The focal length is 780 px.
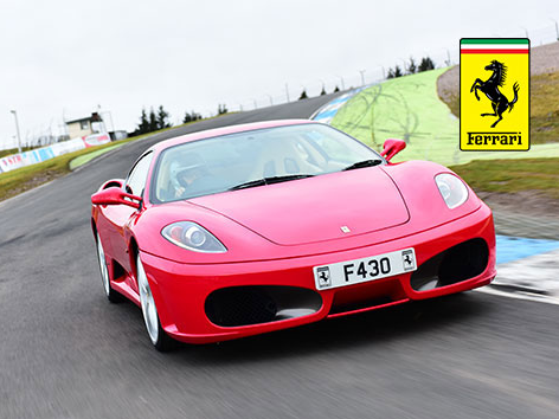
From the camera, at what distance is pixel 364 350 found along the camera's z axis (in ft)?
11.9

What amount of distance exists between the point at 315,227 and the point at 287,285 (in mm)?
341

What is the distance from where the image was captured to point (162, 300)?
381 centimetres

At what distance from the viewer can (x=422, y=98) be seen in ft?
75.8

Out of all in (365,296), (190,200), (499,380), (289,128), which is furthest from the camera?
(289,128)

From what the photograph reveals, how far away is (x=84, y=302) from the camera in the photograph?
6.16m

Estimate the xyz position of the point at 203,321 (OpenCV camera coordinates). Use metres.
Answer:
(-0.36, 0.53, 3.66)

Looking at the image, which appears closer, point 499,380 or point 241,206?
point 499,380

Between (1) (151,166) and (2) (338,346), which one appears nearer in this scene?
(2) (338,346)

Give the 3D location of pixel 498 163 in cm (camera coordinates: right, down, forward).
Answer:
(311, -65, 1121)

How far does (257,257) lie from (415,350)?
2.71 ft

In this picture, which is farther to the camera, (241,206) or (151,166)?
(151,166)

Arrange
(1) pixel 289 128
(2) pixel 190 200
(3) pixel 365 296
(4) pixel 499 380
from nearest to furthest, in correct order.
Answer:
(4) pixel 499 380 → (3) pixel 365 296 → (2) pixel 190 200 → (1) pixel 289 128

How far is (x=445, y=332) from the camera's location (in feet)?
12.4

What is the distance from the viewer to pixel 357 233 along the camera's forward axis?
144 inches

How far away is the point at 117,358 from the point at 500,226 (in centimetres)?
394

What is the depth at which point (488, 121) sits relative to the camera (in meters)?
8.03

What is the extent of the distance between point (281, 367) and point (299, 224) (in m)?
0.69

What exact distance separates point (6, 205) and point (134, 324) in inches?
643

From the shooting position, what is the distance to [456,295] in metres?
4.54

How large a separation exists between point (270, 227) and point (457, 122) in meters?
15.2

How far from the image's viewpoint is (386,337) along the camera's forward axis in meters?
3.79

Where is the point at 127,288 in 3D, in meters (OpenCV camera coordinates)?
(-0.99, 0.51, 5.04)
